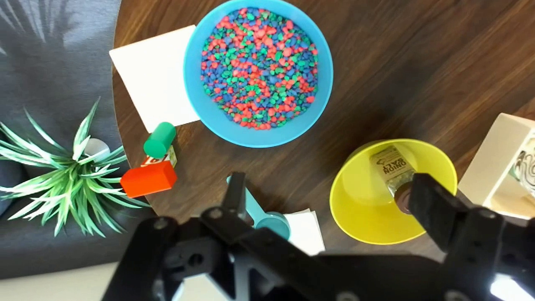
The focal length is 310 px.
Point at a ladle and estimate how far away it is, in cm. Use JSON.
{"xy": [252, 205], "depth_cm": 48.8}
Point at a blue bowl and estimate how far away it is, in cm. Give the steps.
Pixel: (258, 140)
Edges: (183, 74), (332, 74)
Size in pixels = 332 - 183 = 149 px
True size ≈ 17.6 cm
Distance = focal length · true size / size in pixels = 310 · 17.6 / 149 = 36.6 cm
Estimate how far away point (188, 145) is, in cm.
46.7
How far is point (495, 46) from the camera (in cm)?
40.8
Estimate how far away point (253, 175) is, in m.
0.490
